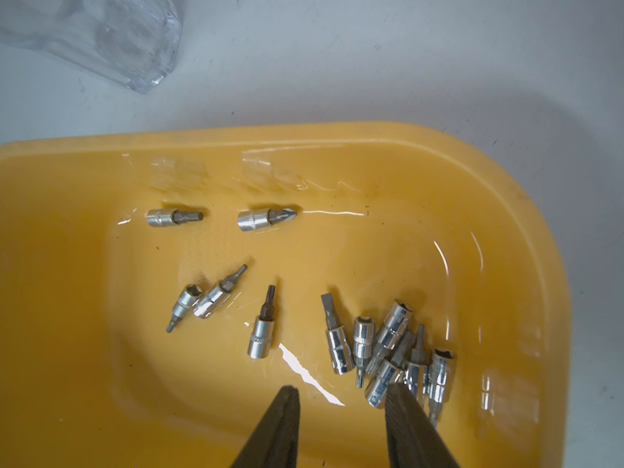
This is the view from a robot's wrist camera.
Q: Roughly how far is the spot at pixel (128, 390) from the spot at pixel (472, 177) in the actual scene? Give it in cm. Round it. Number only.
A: 23
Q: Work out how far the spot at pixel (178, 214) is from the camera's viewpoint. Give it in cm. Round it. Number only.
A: 16
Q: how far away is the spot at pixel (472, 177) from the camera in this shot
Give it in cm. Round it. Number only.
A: 8
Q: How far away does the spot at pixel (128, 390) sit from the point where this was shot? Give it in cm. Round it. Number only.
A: 17
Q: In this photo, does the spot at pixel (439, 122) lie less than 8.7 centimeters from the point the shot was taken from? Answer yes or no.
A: no
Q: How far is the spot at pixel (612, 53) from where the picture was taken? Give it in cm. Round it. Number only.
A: 11
